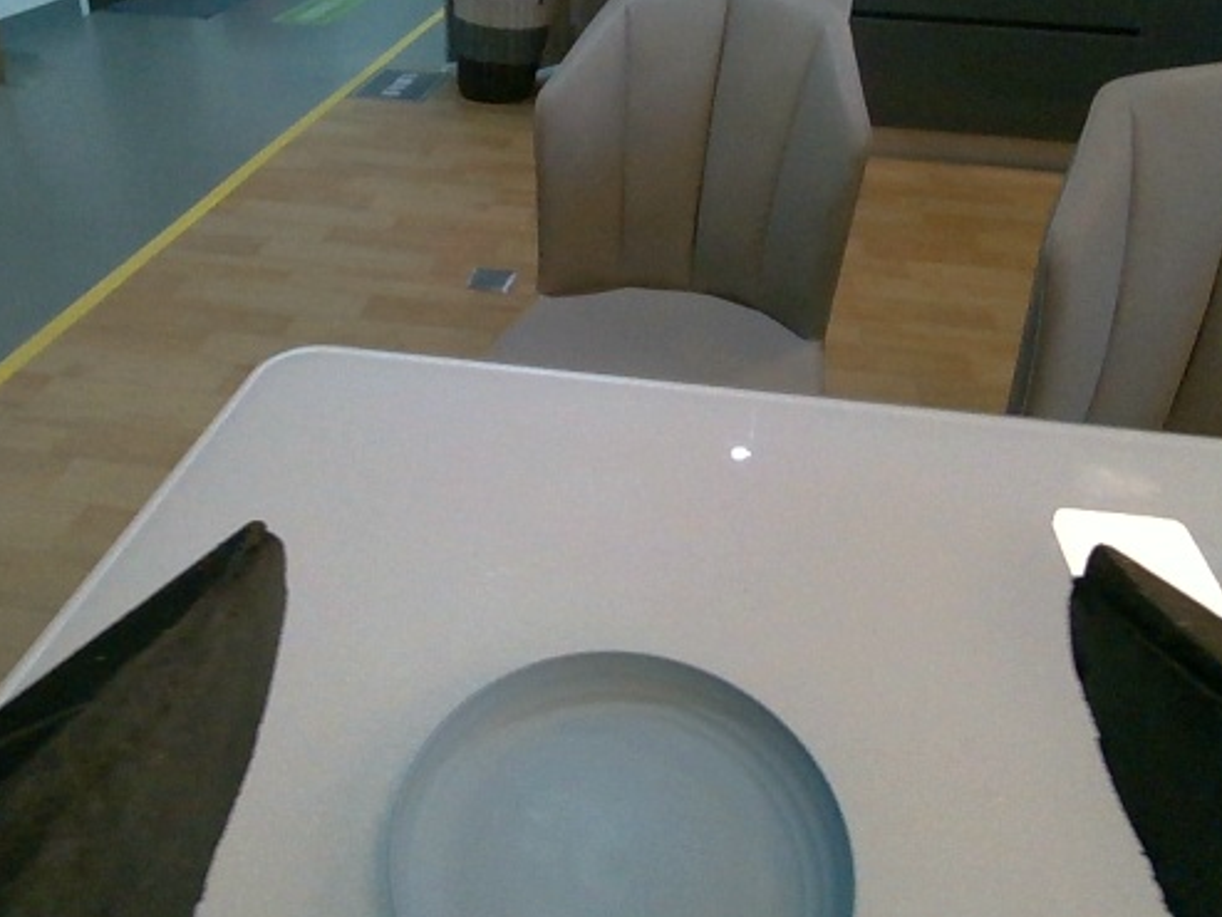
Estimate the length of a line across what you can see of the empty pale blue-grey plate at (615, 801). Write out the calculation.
True size ≈ 19.9 cm
Opposite edges: (395, 795), (831, 795)
Apparent size = 831 − 395 = 436 px
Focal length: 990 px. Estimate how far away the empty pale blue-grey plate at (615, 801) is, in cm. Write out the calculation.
Distance from the camera = focal length × true size / apparent size = 990 × 19.9 / 436 = 45.2 cm
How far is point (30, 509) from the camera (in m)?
1.720
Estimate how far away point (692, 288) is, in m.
1.293
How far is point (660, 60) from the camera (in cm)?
113.7
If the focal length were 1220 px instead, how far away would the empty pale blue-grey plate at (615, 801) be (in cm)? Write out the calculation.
Distance from the camera = focal length × true size / apparent size = 1220 × 19.9 / 436 = 55.7 cm
